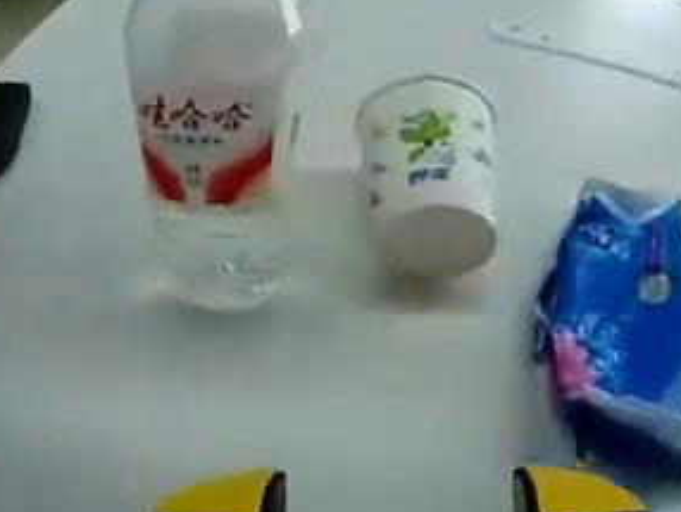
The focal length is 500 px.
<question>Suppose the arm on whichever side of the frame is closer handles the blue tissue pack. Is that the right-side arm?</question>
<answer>Yes.</answer>
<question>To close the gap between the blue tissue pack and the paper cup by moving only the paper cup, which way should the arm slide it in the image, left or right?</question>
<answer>Right.</answer>
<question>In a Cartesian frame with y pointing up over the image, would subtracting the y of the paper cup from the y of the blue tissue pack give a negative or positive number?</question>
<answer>Negative.</answer>
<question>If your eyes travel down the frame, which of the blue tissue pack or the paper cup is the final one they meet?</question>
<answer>The blue tissue pack.</answer>
